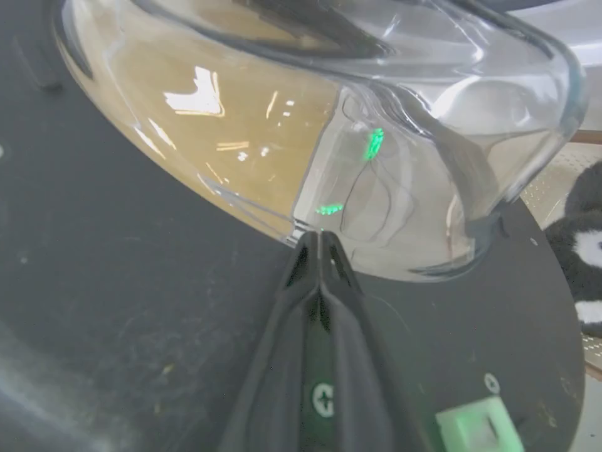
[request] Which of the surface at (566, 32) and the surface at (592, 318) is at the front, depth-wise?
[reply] surface at (566, 32)
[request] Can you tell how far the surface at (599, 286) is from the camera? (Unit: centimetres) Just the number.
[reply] 29.2
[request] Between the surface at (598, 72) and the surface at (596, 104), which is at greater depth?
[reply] surface at (596, 104)
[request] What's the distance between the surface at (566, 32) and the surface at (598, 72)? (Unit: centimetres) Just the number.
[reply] 5.6
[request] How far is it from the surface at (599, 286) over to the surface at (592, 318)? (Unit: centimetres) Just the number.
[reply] 4.1
